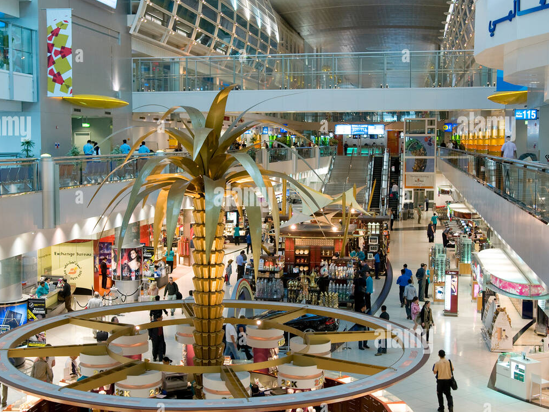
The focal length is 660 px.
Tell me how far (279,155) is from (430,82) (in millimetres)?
9849

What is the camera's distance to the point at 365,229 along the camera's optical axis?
28.9m

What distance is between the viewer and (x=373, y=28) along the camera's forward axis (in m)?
56.2

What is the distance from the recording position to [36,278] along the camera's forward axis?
1822 cm

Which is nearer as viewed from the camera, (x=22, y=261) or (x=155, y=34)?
(x=22, y=261)

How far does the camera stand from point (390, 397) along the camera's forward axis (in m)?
10.2

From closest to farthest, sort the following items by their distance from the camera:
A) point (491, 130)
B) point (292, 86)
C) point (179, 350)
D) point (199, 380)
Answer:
point (199, 380)
point (179, 350)
point (292, 86)
point (491, 130)

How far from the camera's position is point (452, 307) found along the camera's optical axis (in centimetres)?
1987

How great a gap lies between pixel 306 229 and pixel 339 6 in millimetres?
28783

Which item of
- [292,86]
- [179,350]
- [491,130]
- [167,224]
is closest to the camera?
[167,224]

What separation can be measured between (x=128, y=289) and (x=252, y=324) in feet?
48.8

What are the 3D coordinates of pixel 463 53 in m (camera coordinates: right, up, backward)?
(7.03, 5.66, -25.02)

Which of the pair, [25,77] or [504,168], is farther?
[25,77]

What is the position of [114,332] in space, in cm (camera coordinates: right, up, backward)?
(-151, -119, -611)

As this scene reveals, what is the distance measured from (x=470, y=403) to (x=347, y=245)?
13546mm

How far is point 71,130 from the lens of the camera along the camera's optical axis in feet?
79.1

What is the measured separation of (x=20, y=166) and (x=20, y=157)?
7018 millimetres

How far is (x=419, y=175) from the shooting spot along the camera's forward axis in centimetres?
3451

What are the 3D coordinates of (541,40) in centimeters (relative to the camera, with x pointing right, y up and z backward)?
(448, 277, -1137)

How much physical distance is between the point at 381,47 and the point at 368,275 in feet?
164

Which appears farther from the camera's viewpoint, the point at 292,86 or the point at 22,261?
the point at 292,86

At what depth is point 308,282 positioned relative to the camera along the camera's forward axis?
21.2 meters

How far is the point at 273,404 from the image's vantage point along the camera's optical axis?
14.3 ft
